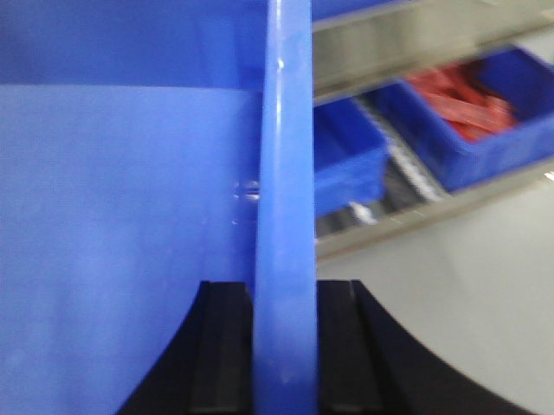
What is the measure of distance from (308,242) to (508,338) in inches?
48.50

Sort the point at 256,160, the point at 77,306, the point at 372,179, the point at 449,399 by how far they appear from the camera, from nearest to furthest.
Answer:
the point at 449,399 < the point at 77,306 < the point at 256,160 < the point at 372,179

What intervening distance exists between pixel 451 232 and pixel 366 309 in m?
1.259

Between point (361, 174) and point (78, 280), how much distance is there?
77.0 cm

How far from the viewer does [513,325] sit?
3.750ft

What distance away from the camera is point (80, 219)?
0.948 ft

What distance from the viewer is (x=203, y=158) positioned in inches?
12.25

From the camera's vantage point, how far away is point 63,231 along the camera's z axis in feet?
0.940

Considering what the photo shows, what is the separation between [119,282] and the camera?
10.68 inches

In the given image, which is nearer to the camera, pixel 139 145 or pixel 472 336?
pixel 139 145

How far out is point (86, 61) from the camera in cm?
31.9

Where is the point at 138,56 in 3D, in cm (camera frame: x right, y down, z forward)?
(-9.9, -10.2, 31.3)

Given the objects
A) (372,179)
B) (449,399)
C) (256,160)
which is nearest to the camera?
(449,399)

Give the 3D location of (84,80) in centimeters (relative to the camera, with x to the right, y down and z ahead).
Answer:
(-14.2, -8.7, 32.2)

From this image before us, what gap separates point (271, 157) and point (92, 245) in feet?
0.697

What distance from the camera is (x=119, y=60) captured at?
1.034 feet

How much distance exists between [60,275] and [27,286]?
2.0cm

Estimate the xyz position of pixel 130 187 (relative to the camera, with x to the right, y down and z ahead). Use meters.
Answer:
(-0.100, -0.006, 0.296)

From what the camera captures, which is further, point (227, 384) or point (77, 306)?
point (77, 306)

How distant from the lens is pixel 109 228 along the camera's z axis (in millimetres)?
286

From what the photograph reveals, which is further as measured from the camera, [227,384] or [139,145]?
[139,145]

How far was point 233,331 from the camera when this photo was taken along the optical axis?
0.095 meters

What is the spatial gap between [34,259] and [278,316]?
240 millimetres
